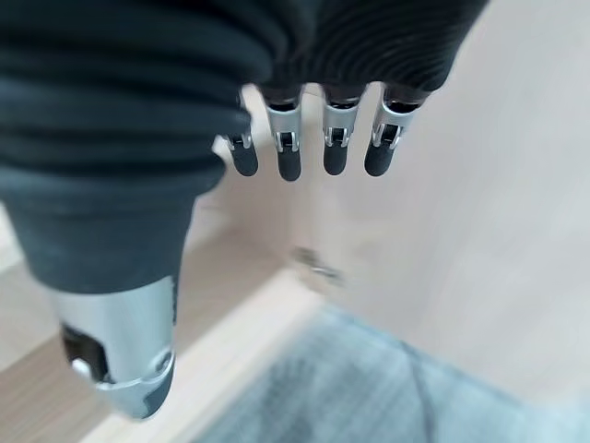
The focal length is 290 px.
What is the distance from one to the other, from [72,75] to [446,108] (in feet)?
0.972

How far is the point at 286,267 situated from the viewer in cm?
61.9

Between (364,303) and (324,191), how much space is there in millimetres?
233

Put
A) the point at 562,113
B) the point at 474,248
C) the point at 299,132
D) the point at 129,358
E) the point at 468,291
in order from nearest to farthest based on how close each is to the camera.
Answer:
1. the point at 129,358
2. the point at 299,132
3. the point at 562,113
4. the point at 474,248
5. the point at 468,291

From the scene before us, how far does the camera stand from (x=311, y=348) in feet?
1.904

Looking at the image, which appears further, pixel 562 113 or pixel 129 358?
pixel 562 113

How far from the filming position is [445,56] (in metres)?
0.069

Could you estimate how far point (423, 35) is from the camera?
0.062 m

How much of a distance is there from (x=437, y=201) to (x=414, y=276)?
13.2cm

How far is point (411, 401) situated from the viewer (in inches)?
19.86

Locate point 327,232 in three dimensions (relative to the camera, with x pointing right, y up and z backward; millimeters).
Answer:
(76, 6, -460)

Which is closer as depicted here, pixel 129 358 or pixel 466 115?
pixel 129 358

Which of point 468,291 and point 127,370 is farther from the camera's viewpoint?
point 468,291

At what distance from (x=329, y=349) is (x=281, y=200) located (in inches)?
12.25

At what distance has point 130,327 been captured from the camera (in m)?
0.057

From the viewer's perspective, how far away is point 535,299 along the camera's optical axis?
324mm

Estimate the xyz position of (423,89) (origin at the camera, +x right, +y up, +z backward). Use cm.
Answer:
(4.0, 4.1, -8.1)

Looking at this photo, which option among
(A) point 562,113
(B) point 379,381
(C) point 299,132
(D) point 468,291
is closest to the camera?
(C) point 299,132

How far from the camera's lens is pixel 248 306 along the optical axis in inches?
22.83

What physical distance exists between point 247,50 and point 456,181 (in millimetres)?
305

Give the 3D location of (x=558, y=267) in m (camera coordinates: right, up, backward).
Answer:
(0.278, -0.031, -0.288)

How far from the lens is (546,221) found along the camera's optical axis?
0.883 feet

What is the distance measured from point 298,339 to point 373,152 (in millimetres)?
507
